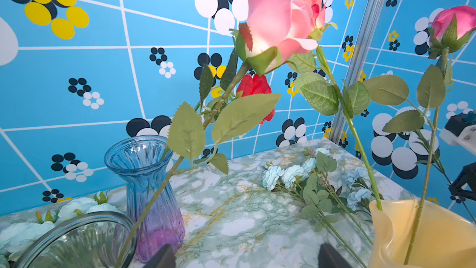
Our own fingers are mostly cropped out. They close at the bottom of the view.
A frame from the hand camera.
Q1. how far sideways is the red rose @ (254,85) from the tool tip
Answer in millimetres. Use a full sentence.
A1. The sideways correction needed to align the end effector with the red rose @ (254,85) is 18 millimetres right.

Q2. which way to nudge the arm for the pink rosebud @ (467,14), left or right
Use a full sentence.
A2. For alignment with the pink rosebud @ (467,14), the direction of travel is right.

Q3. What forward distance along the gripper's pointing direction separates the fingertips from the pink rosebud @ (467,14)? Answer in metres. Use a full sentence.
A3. In the gripper's forward direction, the gap from the tips to the pink rosebud @ (467,14) measures 0.262 metres.

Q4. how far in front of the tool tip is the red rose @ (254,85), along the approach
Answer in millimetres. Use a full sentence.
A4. The forward distance from the fingertips along the gripper's axis to the red rose @ (254,85) is 246 millimetres.

